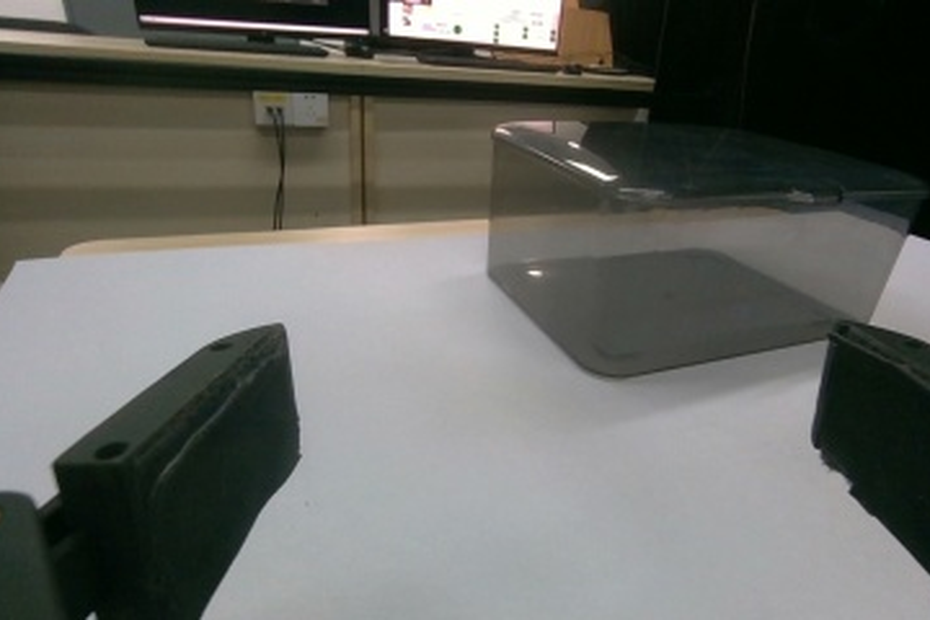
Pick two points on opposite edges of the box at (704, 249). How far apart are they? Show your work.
Actual size ≈ 25.4 cm
Edge pixels: (489, 249), (900, 249)
Size in the image = 900 − 489 = 411 px
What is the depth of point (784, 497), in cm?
22.8
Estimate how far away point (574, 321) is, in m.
0.30
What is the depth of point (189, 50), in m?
1.25
